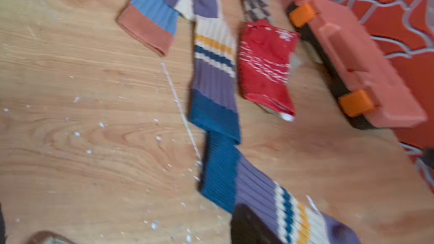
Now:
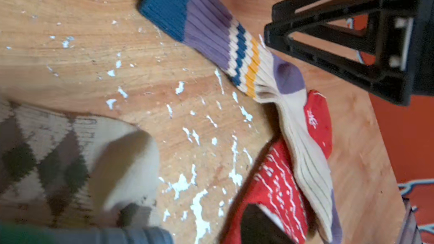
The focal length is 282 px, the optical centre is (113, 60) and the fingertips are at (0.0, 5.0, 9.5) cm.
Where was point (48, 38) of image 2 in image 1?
[143, 222]
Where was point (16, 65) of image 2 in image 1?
out of view
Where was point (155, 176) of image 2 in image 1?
out of view
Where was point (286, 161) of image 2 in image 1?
out of view
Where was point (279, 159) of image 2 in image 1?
out of view
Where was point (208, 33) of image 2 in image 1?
[256, 204]
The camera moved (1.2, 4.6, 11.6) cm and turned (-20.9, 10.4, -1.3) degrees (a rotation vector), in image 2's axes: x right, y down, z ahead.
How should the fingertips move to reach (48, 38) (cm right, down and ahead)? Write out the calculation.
Same point in image 1: (143, 222)
Lens distortion: small, but non-square pixels can throw off triangulation
Depth by eye ≈ 14.7 cm
Right of the camera = (x - centre x) * depth / focal length = (48 - 113) * 14.7 / 282 = -3.4 cm
Down from the camera = (y - centre y) * depth / focal length = (38 - 60) * 14.7 / 282 = -1.1 cm
From the fingertips = (right, down, depth) - fingertips = (-3.4, -1.1, 14.7) - (0.0, 5.0, 9.5) = (-3.4, -6.1, 5.2) cm
Between the fingers? no
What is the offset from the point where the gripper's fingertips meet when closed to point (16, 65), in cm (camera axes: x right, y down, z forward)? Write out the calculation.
Same point in image 1: out of view, so can't triangulate
Depth by eye ≈ 13.4 cm
Right of the camera = (x - centre x) * depth / focal length = (16 - 113) * 13.4 / 282 = -4.6 cm
Down from the camera = (y - centre y) * depth / focal length = (65 - 60) * 13.4 / 282 = 0.2 cm
From the fingertips = (right, down, depth) - fingertips = (-4.6, 0.2, 13.4) - (0.0, 5.0, 9.5) = (-4.6, -4.8, 3.9) cm
Between the fingers? no
